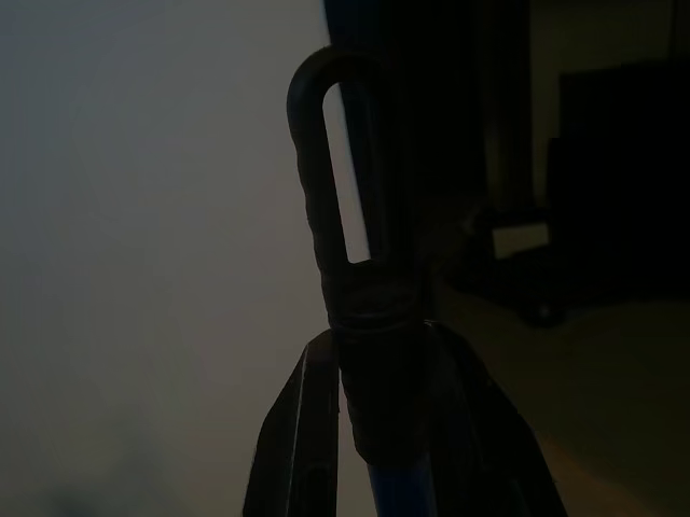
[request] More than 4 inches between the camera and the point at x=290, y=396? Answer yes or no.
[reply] No.
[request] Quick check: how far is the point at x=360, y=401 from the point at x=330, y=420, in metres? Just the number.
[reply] 0.023
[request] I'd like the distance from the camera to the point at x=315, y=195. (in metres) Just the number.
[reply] 0.082
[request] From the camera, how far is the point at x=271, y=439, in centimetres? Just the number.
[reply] 7.5
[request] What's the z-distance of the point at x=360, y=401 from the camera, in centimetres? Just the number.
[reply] 9.9
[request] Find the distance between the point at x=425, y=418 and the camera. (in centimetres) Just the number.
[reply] 9.8
